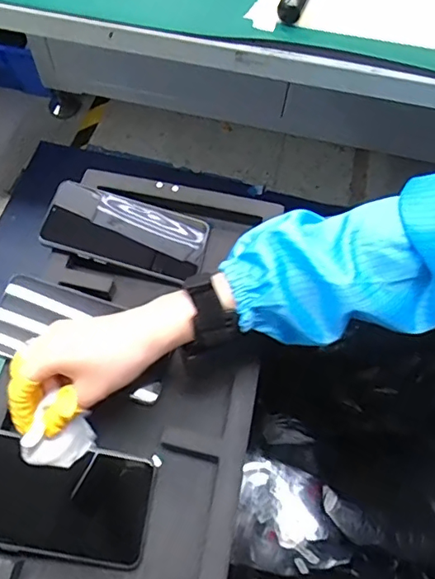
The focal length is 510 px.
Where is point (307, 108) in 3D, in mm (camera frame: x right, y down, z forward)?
(208, -418, 1138)

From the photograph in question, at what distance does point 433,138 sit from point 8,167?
1061 millimetres

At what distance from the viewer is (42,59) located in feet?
3.937

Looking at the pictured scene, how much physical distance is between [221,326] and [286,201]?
0.974 meters

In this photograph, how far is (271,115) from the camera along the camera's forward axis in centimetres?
120.5

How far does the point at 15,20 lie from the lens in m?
0.569

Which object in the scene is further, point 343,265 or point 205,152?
point 205,152

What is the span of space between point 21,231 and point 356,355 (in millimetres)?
879

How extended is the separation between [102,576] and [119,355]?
6.95 inches

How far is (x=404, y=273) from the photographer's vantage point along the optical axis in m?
0.369

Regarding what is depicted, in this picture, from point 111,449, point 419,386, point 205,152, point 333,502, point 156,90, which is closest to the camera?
point 111,449

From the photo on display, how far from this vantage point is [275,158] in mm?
1312

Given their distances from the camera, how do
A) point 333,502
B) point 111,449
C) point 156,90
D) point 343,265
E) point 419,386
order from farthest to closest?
point 156,90
point 333,502
point 419,386
point 111,449
point 343,265

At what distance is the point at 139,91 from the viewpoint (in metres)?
1.230

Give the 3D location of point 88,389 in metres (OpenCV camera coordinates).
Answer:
(-0.095, 0.071, 0.390)

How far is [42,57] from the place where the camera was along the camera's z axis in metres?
1.191

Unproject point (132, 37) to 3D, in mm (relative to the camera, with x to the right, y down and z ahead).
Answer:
(-99, -295, 556)

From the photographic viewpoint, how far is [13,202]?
1264 millimetres

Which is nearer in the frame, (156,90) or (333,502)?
(333,502)

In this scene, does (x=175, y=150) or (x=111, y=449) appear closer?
(x=111, y=449)

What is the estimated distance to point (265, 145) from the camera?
129.4 centimetres

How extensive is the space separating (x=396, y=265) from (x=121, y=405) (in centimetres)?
26.3

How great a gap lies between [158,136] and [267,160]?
13.05 inches
